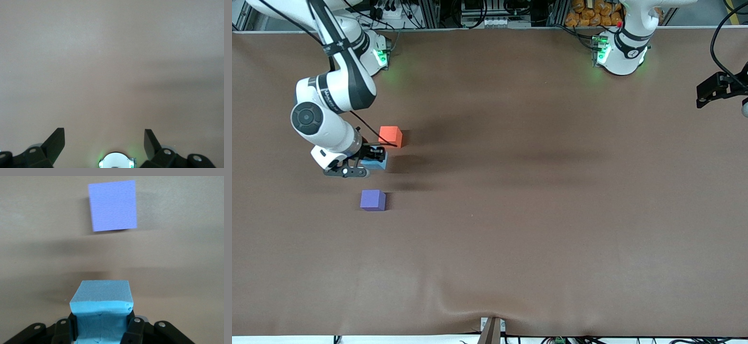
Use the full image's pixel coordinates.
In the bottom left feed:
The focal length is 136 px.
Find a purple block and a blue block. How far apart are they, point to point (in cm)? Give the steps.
Purple block: at (113, 206), depth ≈ 17.3 cm
Blue block: at (101, 297), depth ≈ 12.9 cm
Offset across the image ≈ 10.5 cm
Depth offset = 17.3 - 12.9 = 4.4 cm
Straight-line distance = sqrt(offset across the image^2 + depth offset^2) = sqrt(10.5^2 + 4.4^2) = 11.4 cm
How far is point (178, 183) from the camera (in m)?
0.22
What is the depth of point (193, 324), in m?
0.29
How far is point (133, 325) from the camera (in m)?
0.11
